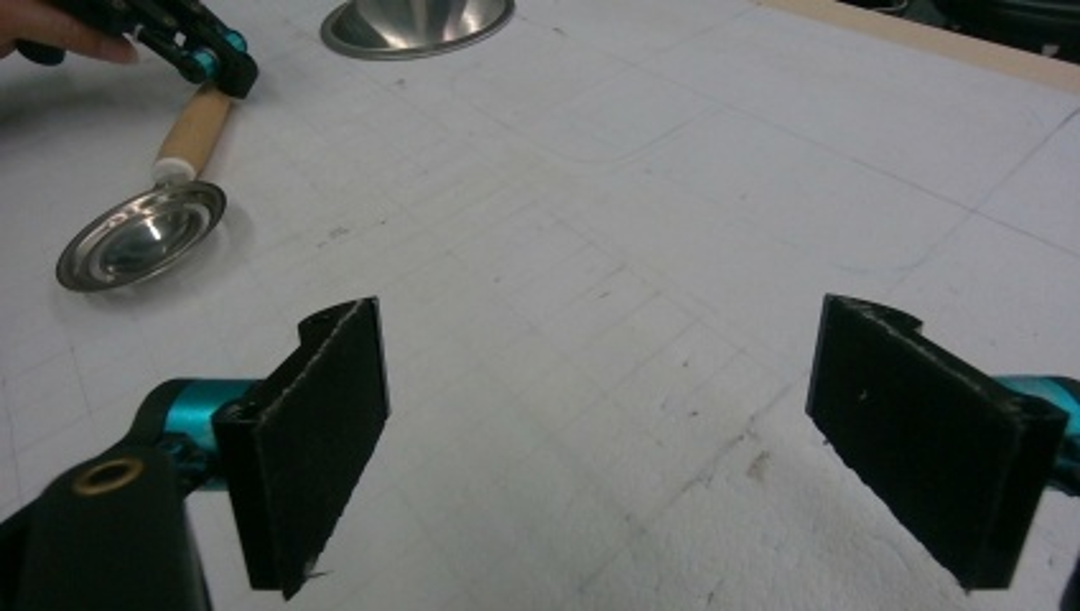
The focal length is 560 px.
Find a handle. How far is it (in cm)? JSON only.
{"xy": [189, 143], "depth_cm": 29.1}
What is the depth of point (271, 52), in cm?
39.8
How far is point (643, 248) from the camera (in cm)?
23.3
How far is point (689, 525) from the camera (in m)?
0.156
